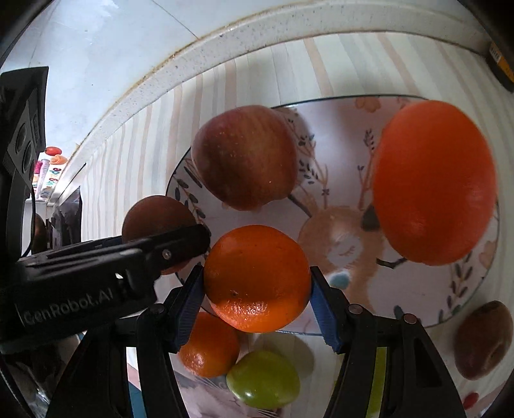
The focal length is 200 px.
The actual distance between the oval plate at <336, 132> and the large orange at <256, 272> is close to 0.112 meters.
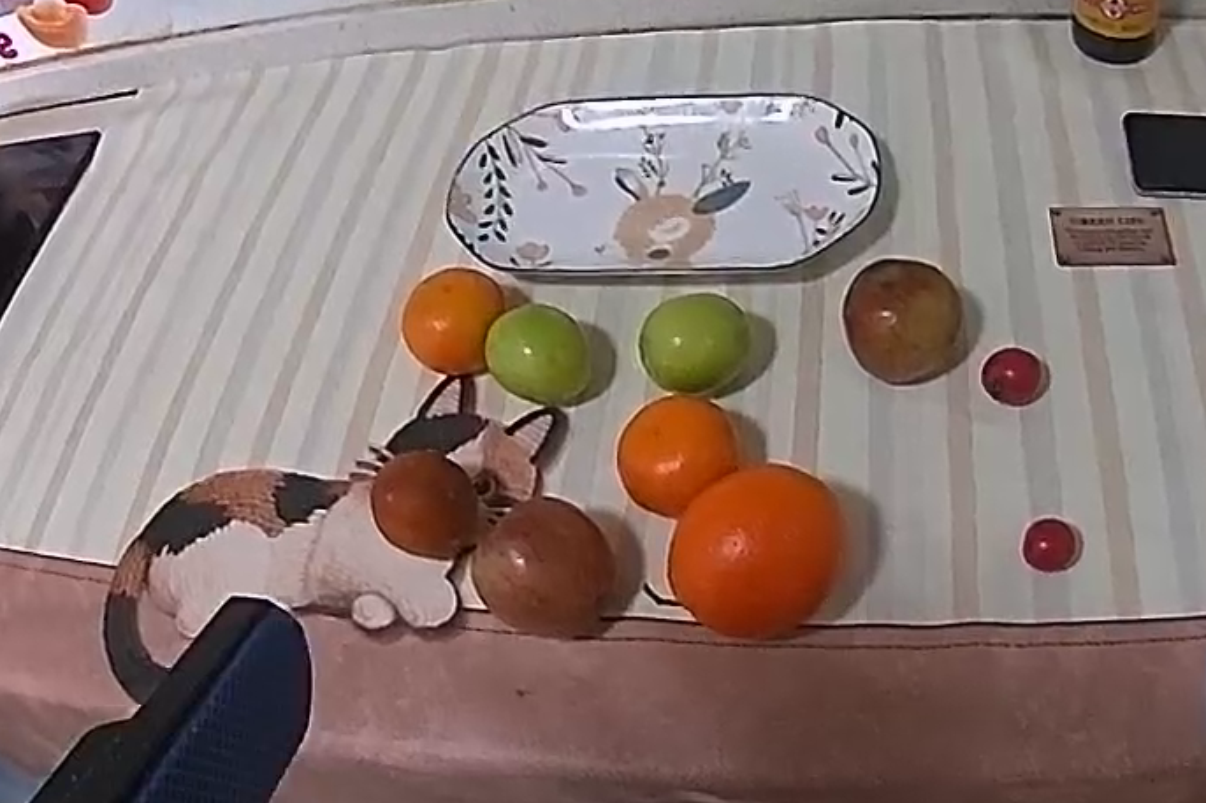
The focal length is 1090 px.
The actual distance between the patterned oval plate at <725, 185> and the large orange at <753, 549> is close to 0.295 meters.
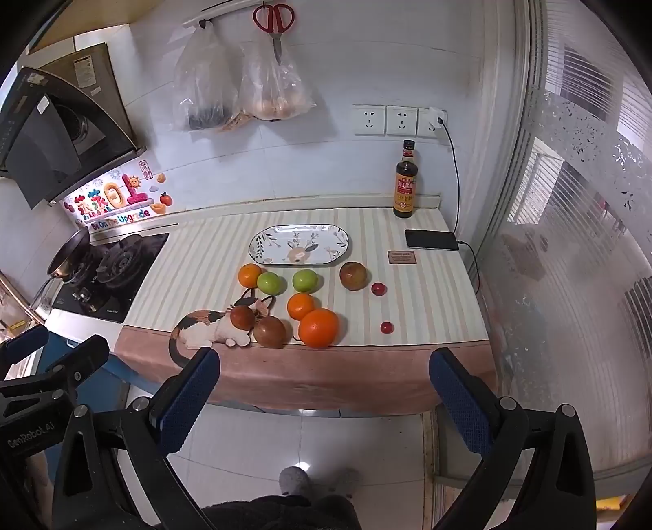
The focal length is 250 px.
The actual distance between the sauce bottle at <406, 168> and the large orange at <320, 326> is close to 0.497 meters.
